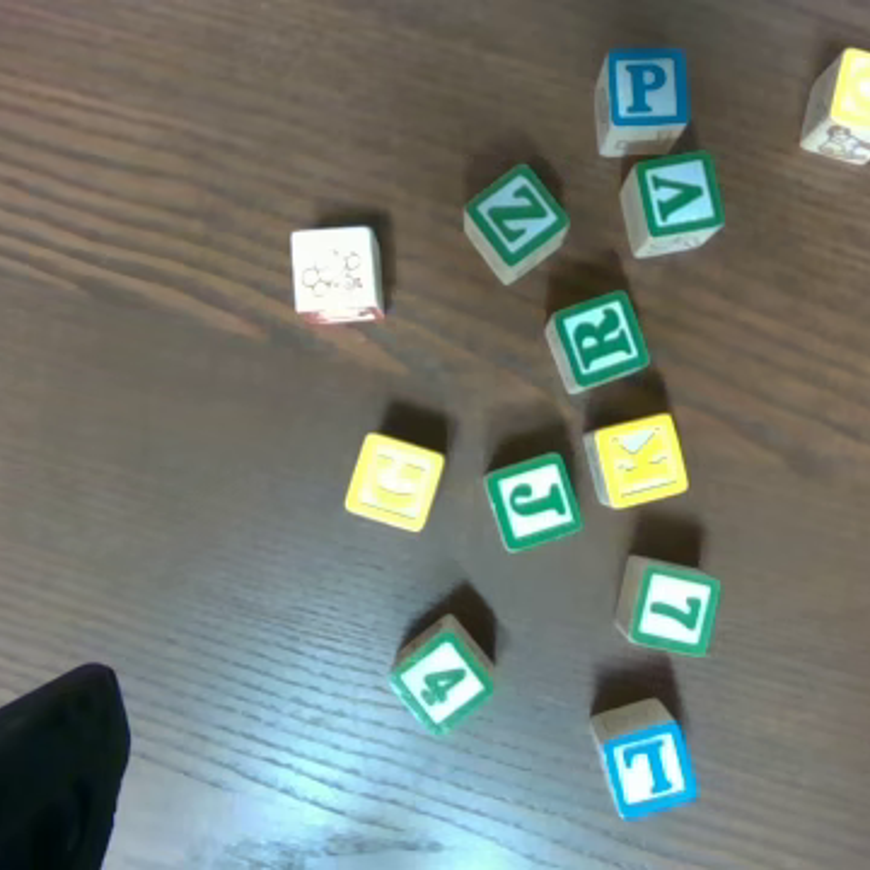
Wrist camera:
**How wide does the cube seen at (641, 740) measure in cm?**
3.1 centimeters

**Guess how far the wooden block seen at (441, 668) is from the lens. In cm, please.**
28.7 centimeters

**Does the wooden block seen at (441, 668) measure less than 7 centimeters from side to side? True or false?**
True

